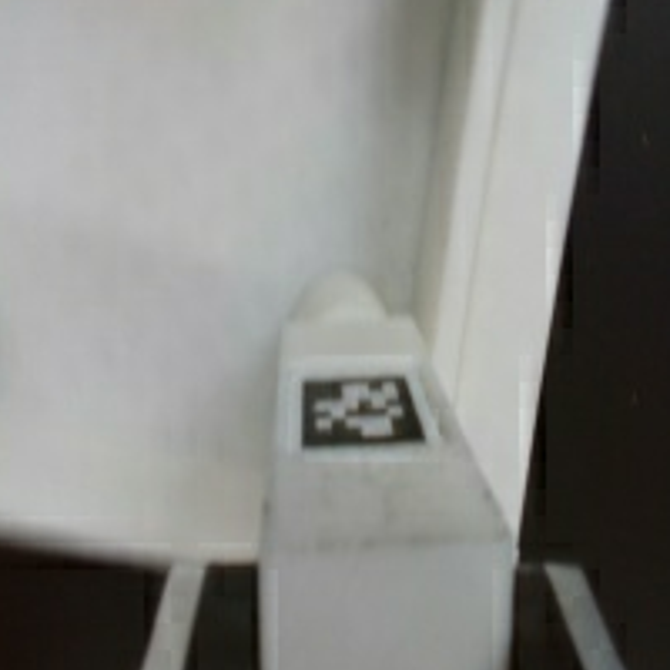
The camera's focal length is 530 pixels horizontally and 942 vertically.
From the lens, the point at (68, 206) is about 141 millimetres away.
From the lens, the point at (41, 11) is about 134 millimetres away.
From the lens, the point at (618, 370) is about 164 millimetres away.
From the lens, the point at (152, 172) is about 142 millimetres away.
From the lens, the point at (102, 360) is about 148 millimetres away.
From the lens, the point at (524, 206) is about 124 millimetres away.
